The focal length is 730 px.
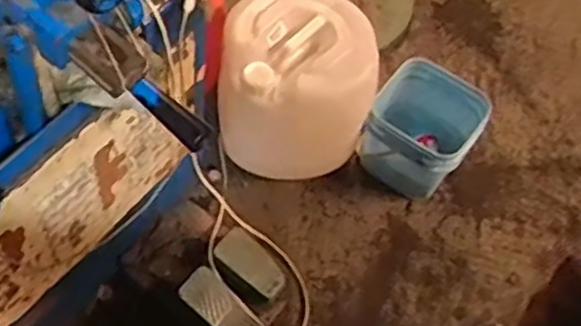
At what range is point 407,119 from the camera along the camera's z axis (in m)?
1.65

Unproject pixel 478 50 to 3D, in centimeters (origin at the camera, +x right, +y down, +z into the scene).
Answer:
(48.8, -29.8, 193.8)

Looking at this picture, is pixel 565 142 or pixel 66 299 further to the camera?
pixel 565 142

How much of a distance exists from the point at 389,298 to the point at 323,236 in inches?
7.27

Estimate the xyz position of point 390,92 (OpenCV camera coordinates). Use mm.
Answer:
(218, -155, 1615)

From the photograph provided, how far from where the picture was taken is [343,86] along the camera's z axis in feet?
4.62

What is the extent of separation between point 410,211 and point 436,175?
14.7cm

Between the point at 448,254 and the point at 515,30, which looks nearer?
the point at 448,254

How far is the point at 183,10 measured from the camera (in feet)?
3.28

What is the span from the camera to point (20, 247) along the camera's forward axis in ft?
3.22

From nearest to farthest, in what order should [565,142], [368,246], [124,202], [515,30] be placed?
[124,202] < [368,246] < [565,142] < [515,30]

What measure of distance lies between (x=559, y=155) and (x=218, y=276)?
2.917 ft

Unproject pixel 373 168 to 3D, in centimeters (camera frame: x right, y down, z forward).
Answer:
(17.9, 1.0, 161.9)

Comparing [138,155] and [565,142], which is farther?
[565,142]

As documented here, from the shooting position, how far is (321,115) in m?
1.49

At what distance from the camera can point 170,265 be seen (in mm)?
1388

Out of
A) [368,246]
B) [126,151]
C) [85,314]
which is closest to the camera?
[126,151]

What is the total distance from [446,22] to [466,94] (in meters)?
0.45

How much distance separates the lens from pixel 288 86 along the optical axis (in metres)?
1.33

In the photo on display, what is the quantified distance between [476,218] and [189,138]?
1131mm

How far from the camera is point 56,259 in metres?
1.10

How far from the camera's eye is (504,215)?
5.404ft

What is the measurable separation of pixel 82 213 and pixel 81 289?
39.9 cm
